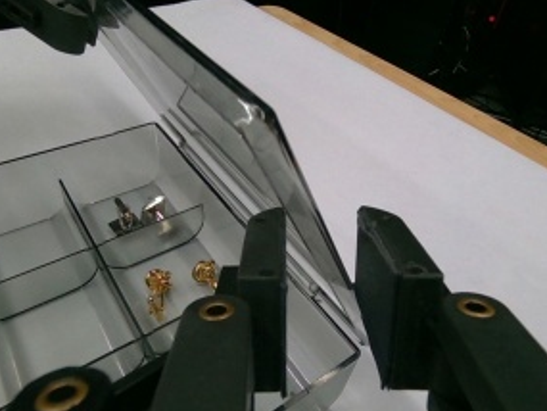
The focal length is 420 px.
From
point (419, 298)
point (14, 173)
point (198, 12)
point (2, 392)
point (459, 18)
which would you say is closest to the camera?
point (419, 298)

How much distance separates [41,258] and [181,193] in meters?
0.09

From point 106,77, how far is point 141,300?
252mm

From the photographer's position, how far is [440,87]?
180.7 cm

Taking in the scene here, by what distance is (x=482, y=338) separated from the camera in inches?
2.40

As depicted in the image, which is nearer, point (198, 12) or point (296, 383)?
point (296, 383)

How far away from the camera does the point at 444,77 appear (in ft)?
5.84

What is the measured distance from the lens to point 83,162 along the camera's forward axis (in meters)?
0.24

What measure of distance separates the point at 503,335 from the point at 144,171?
24.3 centimetres

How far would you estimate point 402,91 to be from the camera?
407 millimetres

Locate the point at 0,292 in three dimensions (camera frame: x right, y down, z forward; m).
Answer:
(-0.122, 0.039, 0.189)

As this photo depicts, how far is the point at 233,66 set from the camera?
1.378 ft

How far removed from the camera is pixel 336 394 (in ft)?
0.56

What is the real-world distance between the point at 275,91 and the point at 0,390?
12.00 inches

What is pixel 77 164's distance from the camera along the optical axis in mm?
240

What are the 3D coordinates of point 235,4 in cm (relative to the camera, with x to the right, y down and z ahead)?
(-5.0, -26.2, 54.9)

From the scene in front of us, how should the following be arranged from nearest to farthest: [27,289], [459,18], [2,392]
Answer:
[2,392], [27,289], [459,18]

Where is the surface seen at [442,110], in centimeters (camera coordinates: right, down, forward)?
(15.8, -8.8, 38.5)

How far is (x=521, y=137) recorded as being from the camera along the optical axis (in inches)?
15.66

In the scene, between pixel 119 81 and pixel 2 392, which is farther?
pixel 119 81

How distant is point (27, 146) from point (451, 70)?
182.4cm

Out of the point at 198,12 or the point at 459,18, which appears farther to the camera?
the point at 459,18

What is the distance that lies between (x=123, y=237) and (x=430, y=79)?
5.924 feet
